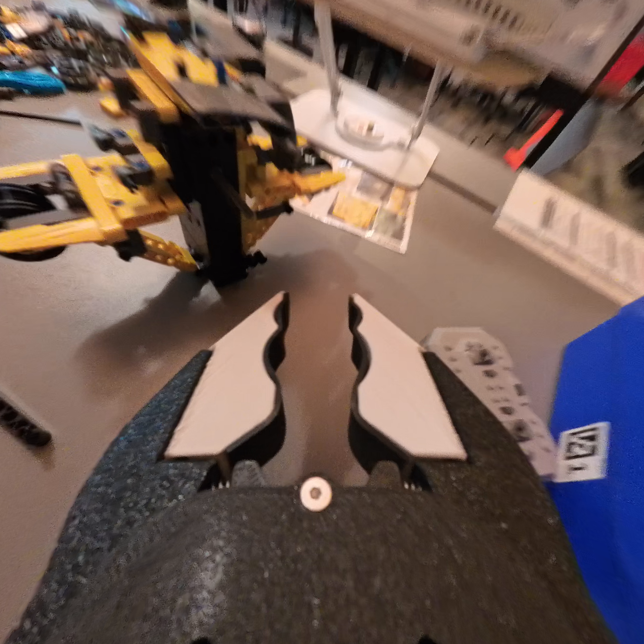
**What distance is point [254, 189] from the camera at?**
about 0.165 metres

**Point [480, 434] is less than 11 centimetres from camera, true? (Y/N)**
Y

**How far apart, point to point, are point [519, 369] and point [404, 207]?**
about 0.217 metres

